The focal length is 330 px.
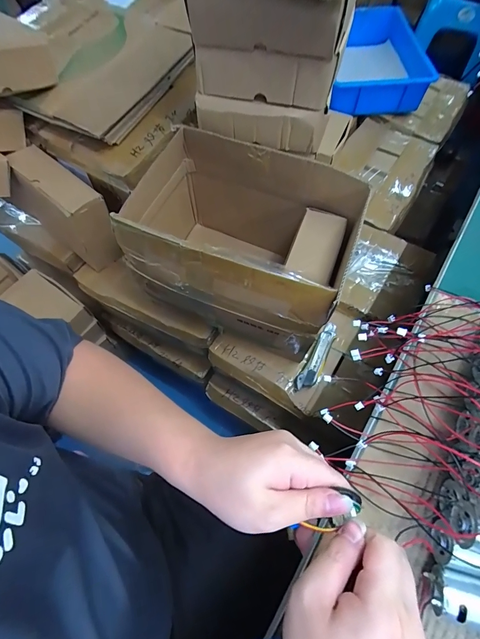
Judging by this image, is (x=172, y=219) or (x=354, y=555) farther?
(x=172, y=219)

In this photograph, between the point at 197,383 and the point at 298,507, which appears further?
the point at 197,383

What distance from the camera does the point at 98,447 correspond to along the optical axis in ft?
1.035

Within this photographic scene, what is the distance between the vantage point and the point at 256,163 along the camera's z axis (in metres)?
0.563

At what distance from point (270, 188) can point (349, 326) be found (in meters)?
0.324

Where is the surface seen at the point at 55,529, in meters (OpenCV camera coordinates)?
(-0.131, 0.148, 0.231)

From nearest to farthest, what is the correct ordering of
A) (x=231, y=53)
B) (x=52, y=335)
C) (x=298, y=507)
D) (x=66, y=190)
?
(x=298, y=507), (x=52, y=335), (x=231, y=53), (x=66, y=190)

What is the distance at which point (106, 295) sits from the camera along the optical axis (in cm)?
72.9

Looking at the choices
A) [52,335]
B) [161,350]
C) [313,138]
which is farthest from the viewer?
[161,350]

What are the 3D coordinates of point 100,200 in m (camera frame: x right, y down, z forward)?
(-0.263, -0.225, 0.617)

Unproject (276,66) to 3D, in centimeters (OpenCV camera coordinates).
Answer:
(5.2, -36.2, 46.8)

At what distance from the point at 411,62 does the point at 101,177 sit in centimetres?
119.2

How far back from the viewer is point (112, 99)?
2.302 feet

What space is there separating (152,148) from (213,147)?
14.3 centimetres

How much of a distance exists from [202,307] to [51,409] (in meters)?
0.306

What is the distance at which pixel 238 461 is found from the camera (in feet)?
0.836

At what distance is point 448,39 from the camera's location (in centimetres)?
133.4

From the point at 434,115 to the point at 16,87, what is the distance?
110.8 centimetres

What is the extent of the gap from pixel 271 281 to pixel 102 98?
595mm

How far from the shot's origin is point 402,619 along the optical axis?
19.0 centimetres

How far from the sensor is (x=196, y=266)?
47.1 centimetres

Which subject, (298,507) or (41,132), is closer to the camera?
(298,507)

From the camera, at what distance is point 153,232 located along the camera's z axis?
44.7cm
